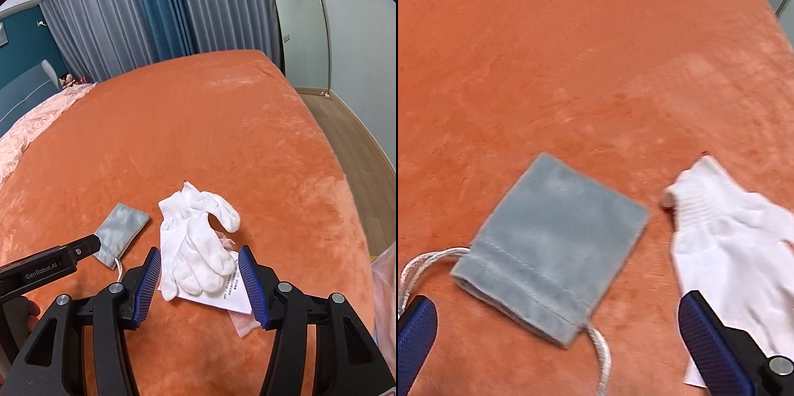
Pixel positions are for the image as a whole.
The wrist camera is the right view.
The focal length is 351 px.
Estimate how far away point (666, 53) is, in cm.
30.4
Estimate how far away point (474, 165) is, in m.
0.20
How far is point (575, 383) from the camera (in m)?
0.16
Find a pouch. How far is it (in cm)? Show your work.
Location: (553, 261)
Edge pixels: (493, 210), (610, 284)
Span in pixels = sqrt((610 - 493)^2 + (284 - 210)^2) = 138 px
Real span: about 7.1 cm
Depth = focal length * real span / span in pixels = 351 * 7.1 / 138 = 18.1 cm
